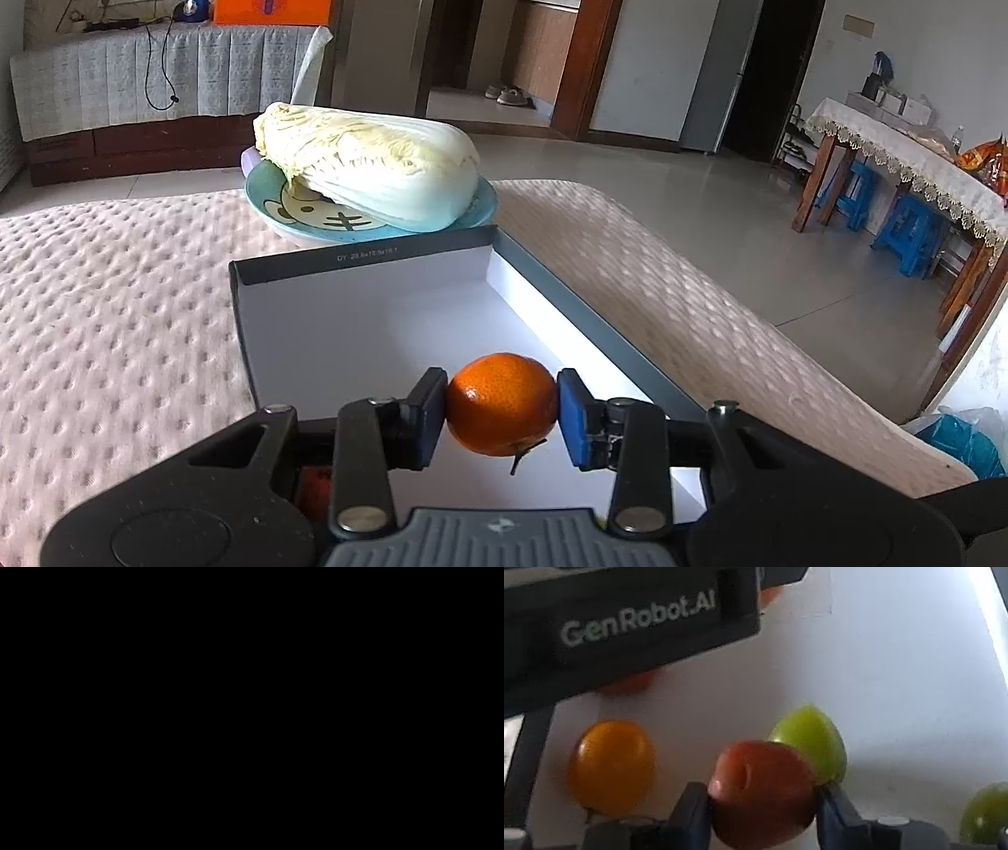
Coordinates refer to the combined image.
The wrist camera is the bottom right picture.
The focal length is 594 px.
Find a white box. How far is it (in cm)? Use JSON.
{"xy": [1006, 576], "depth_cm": 18.9}
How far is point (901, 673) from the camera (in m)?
0.222
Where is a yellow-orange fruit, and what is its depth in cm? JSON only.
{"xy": [612, 764], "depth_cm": 19.2}
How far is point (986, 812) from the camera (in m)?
0.152
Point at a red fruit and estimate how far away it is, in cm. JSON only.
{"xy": [761, 806], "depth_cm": 12.8}
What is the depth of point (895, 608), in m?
0.246
